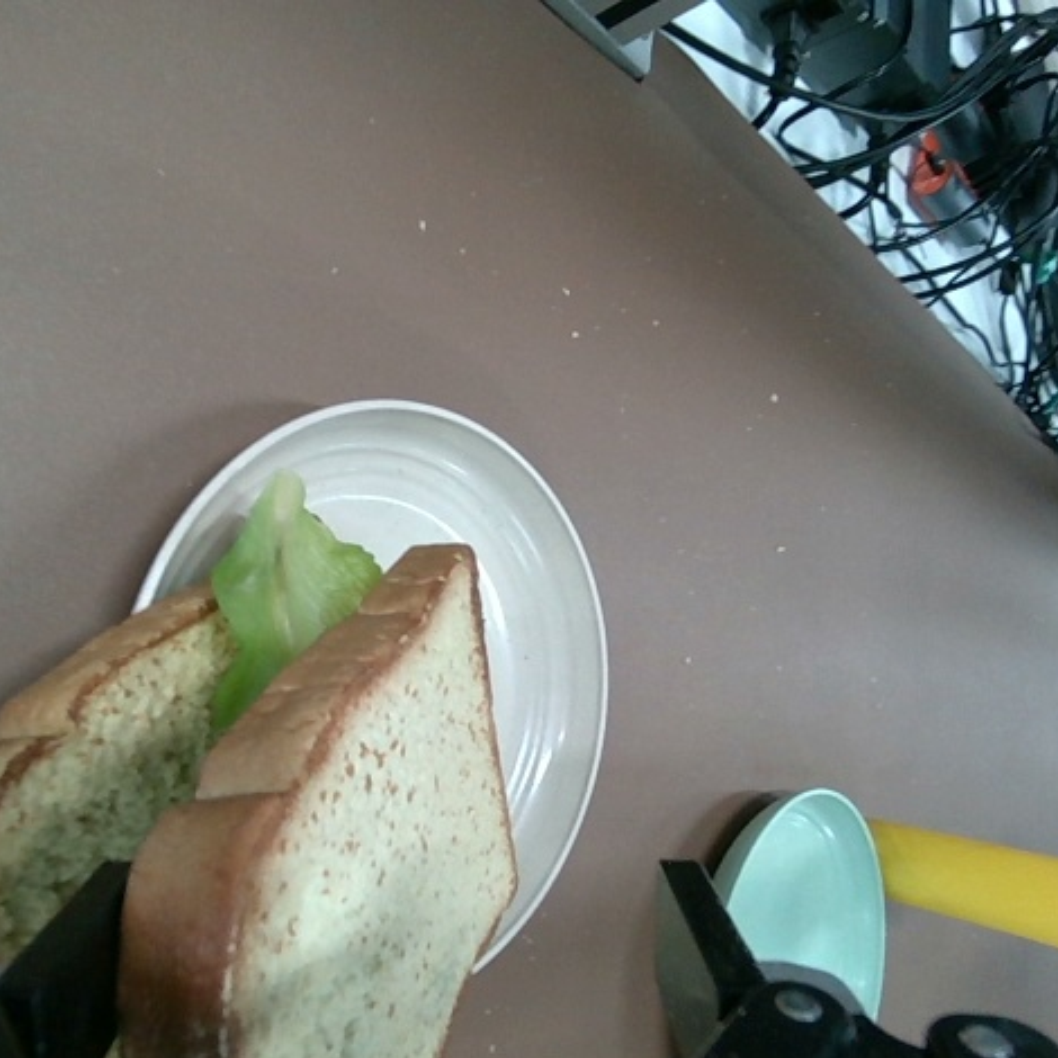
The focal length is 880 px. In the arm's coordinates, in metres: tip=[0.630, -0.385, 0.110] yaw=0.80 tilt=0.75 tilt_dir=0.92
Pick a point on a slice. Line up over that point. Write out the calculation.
Slice: at (314, 906)
Where the gripper would land: (391, 873)
Offset right in the image ≈ -0.024 m
Offset up in the image ≈ 0.005 m (as if seen from straight overhead; perspective puts the point's pixel below the landing spot)
Image right, in the arm's axes = (cos(yaw), sin(yaw)) = (cos(0.80), sin(0.80)) = (0.697, 0.717)
Image up, in the arm's axes = (-sin(yaw), cos(yaw)) = (-0.717, 0.697)
Move = offset right · image right + offset up · image up = -0.024 · (0.697, 0.717) + 0.005 · (-0.717, 0.697) = (-0.020, -0.014) m
Target = tip + move = (0.630, -0.385) + (-0.020, -0.014) = (0.610, -0.399) m
Length of the move = √((-0.020)² + (-0.014)²) = 0.024 m
Already lined up (within 0.02 m)? 0.024 ≥ 0.02, so no
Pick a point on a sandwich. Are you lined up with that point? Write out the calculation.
Sandwich: at (314, 843)
Where the gripper would land: (391, 873)
Offset right in the image ≈ -0.023 m
Offset up in the image ≈ 0.014 m
Image right, in the arm's axes = (cos(yaw), sin(yaw)) = (cos(0.80), sin(0.80)) = (0.697, 0.717)
Image up, in the arm's axes = (-sin(yaw), cos(yaw)) = (-0.717, 0.697)
Move = offset right · image right + offset up · image up = -0.023 · (0.697, 0.717) + 0.014 · (-0.717, 0.697) = (-0.026, -0.007) m
Target = tip + move = (0.630, -0.385) + (-0.026, -0.007) = (0.604, -0.392) m
Length of the move = √((-0.026)² + (-0.007)²) = 0.027 m
Lined up (within 0.02 m)? 0.027 ≥ 0.02, so no
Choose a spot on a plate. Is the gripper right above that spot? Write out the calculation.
Plate: at (399, 473)
Where the gripper would land: (391, 873)
Offset right in the image ≈ 0.085 m
Offset up in the image ≈ 0.088 m
Image right, in the arm's axes = (cos(yaw), sin(yaw)) = (cos(0.80), sin(0.80)) = (0.697, 0.717)
Image up, in the arm's axes = (-sin(yaw), cos(yaw)) = (-0.717, 0.697)
Move = offset right · image right + offset up · image up = 0.085 · (0.697, 0.717) + 0.088 · (-0.717, 0.697) = (-0.004, 0.122) m
Target = tip + move = (0.630, -0.385) + (-0.004, 0.122) = (0.626, -0.263) m
Length of the move = √((-0.004)² + 0.122²) = 0.122 m
Lined up (within 0.02 m)? 0.122 ≥ 0.02, so no
